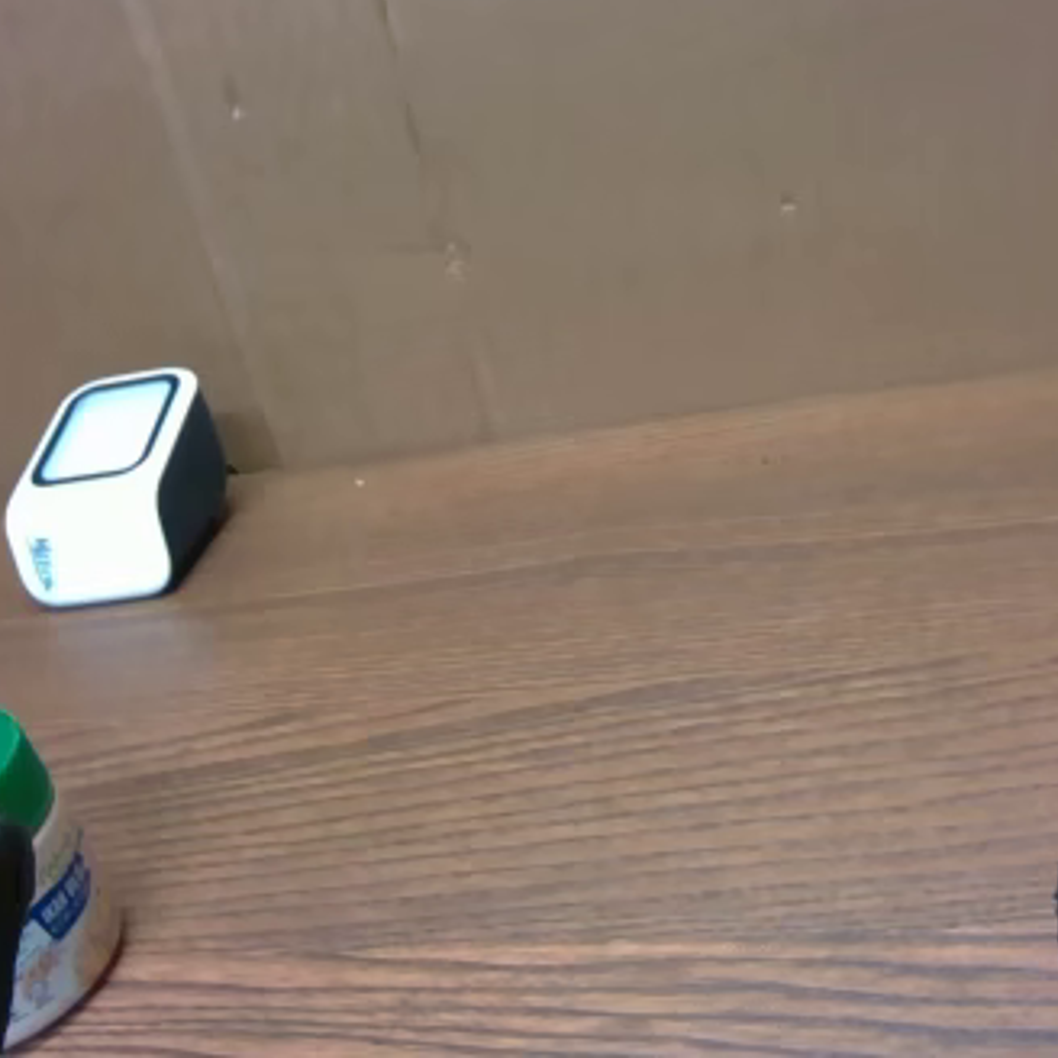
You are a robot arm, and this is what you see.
The white barcode scanner is approximately 0.12 metres in width.
The range from the camera to the white barcode scanner is 0.54 metres.
